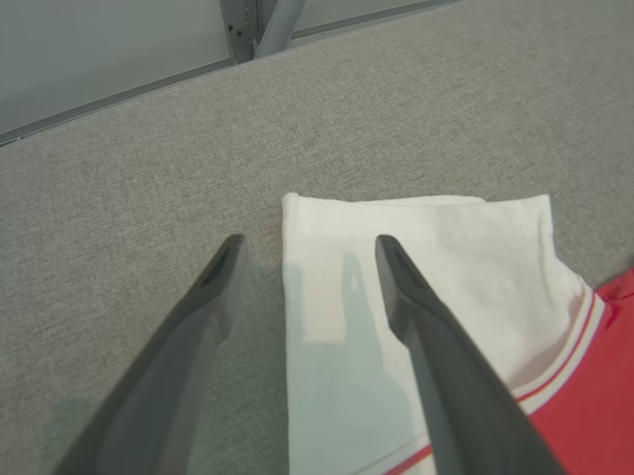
In this image, the depth of the point at x=367, y=381 is roughly 5.3 in.
The camera sees the point at x=265, y=411 at a depth of 5.2 in.
In this photo, of the point at x=603, y=400 and the point at x=76, y=101, the more distant one is the point at x=76, y=101.
The distance between the lens and the point at x=595, y=410 is 5.6 in.
From where the picture was taken, the point at x=600, y=399 is about 5.6 in away.
